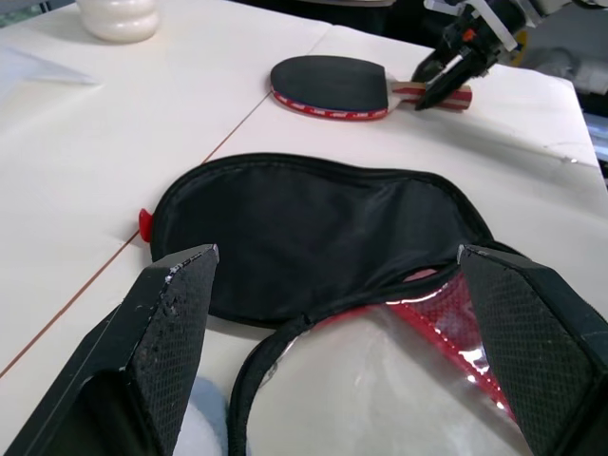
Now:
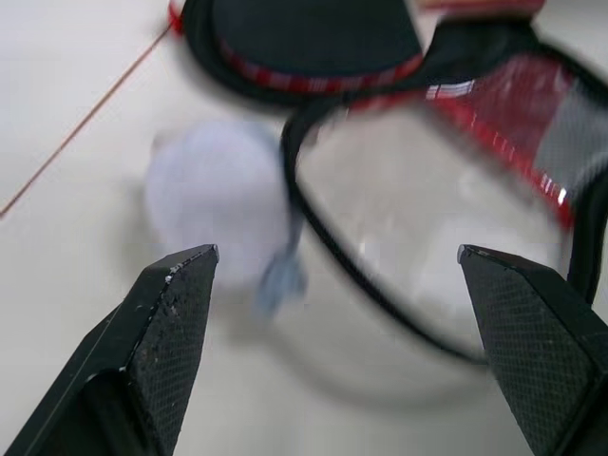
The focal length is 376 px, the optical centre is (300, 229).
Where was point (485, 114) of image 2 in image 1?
[449, 326]
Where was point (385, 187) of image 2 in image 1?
[349, 421]
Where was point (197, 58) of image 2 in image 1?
hidden
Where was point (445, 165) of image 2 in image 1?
[411, 389]
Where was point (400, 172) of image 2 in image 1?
[365, 400]
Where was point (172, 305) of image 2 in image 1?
on the gripper
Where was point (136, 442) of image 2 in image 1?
on the gripper
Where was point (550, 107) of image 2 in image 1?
hidden
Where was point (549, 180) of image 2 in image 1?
hidden
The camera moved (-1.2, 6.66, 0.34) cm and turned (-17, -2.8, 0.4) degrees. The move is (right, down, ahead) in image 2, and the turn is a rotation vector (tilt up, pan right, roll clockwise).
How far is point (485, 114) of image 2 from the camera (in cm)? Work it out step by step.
Match in image 1: (449, 326)
Lens distortion: small
Without the rotation = (449, 326) rotated by (17, 2.8, -0.4) degrees = (466, 212)
Parallax in y = 212 - 114 = 98 px
Pixels from centre = 212 - 229 = -17 px
Depth = (focal length * move down - pixels from centre * move ahead) / parallax = (376 * 6.66 - (-17) * 0.34) / 98 = (2504.16 - (-5.78)) / 98 = 2509.94 / 98 = 25.6 cm
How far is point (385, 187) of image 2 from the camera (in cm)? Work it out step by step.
Match in image 1: (349, 421)
Lens distortion: small
Without the rotation = (349, 421) rotated by (17, 2.8, -0.4) degrees = (363, 296)
Parallax in y = 296 - 187 = 109 px
Pixels from centre = 296 - 229 = 67 px
Depth = (focal length * move down - pixels from centre * move ahead) / parallax = (376 * 6.66 - 67 * 0.34) / 109 = (2504.16 - 22.78) / 109 = 2481.38 / 109 = 22.8 cm
